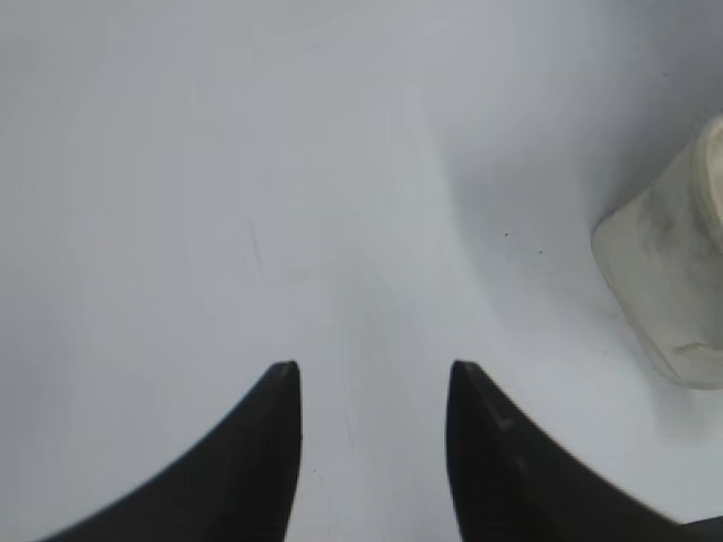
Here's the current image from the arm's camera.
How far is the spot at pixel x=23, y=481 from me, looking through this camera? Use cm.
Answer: It's roughly 37.7 cm from the lens.
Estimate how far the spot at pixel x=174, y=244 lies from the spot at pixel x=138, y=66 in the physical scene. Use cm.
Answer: approx 17.0 cm
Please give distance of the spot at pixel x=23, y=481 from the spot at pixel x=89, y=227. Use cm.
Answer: Best guess: 18.4 cm.
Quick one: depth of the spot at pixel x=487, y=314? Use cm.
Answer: It's about 40.7 cm away.
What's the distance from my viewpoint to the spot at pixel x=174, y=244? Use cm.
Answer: Its depth is about 43.0 cm.
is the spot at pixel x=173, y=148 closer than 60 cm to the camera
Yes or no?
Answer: yes
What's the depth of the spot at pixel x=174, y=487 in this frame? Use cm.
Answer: Estimated at 7.3 cm.
